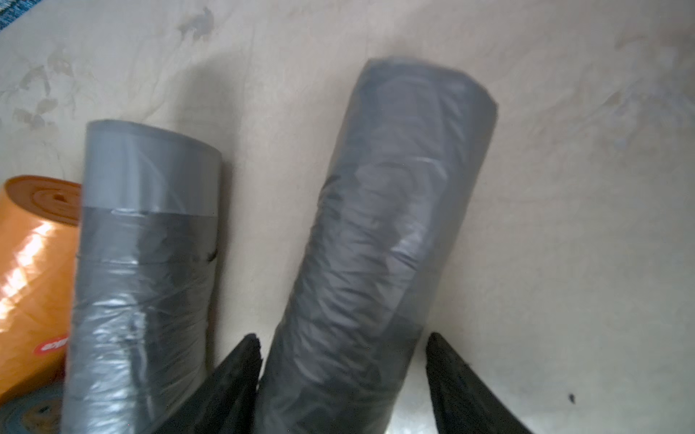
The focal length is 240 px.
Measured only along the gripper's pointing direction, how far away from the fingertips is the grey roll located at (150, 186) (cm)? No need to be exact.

2 centimetres

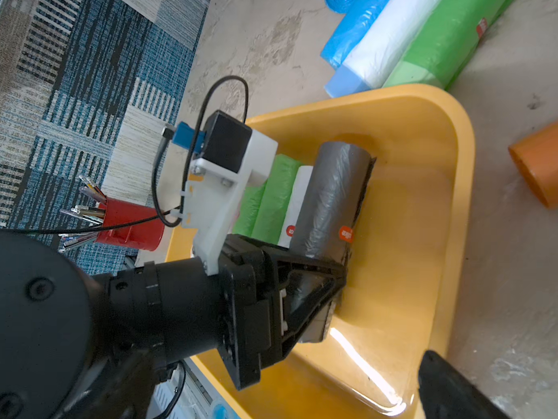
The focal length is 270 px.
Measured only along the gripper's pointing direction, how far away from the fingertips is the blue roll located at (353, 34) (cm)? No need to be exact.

26 centimetres

